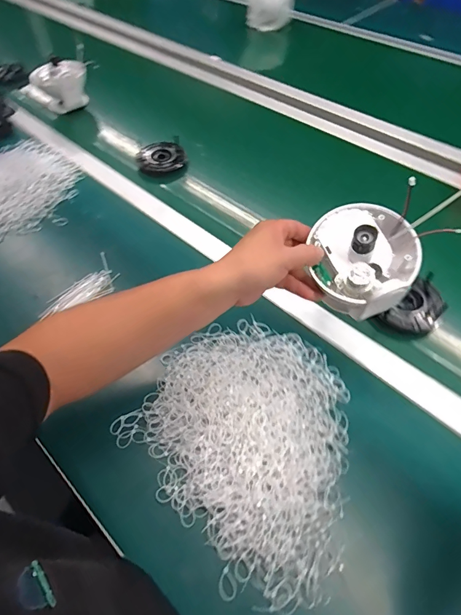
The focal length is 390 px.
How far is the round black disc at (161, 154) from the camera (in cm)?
81.8
